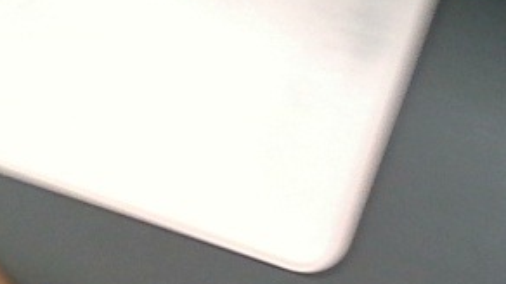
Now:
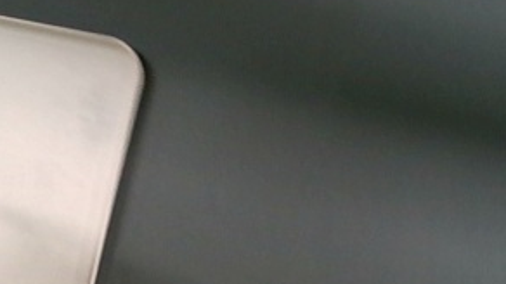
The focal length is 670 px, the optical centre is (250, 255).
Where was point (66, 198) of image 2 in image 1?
[322, 124]
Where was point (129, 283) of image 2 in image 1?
[386, 230]
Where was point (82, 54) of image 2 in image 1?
out of view
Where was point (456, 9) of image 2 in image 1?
out of view
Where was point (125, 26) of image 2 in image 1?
out of view
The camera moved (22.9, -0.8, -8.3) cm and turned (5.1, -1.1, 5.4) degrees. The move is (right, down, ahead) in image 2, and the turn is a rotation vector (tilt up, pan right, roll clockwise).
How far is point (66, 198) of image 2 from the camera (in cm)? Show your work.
Same point in image 1: (322, 124)
Lens distortion: small
Corrected for the turn = (322, 124) rotated by (-5.1, 1.1, -5.4) degrees = (324, 178)
Parallax in x = 324 − 66 = 258 px
Pixels from centre = 324 − 250 = 74 px
Depth = (focal length × move right − pixels from centre × move ahead) ÷ parallax = (670 × 22.9 − 74 × (-8.3)) ÷ 258 = (15343 − (-614.2)) ÷ 258 = 15957.2 ÷ 258 = 61.8 cm
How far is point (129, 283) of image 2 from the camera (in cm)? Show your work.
Same point in image 1: (386, 230)
Lens distortion: small
Corrected for the turn = (386, 230) rotated by (-5.1, 1.1, -5.4) degrees = (399, 276)
Parallax in x = 399 − 129 = 270 px
Pixels from centre = 399 − 250 = 149 px
Depth = (focal length × move right − pixels from centre × move ahead) ÷ parallax = (670 × 22.9 − 149 × (-8.3)) ÷ 270 = (15343 − (-1236.7)) ÷ 270 = 16579.7 ÷ 270 = 61.4 cm
